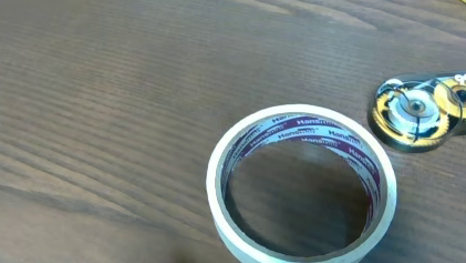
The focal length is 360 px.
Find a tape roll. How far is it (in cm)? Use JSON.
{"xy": [310, 123], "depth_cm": 19.6}
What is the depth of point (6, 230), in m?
0.201
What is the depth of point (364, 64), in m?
0.235
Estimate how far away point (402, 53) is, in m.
0.237
